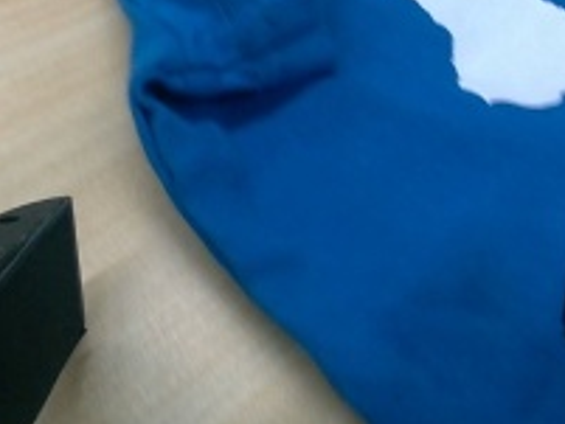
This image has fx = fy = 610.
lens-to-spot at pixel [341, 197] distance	5 in
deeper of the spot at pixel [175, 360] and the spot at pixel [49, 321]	the spot at pixel [175, 360]
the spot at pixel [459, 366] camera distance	4 in
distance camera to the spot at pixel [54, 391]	4 in
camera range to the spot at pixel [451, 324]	4 in
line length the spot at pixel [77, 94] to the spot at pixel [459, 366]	4 in
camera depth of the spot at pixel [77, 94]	5 in
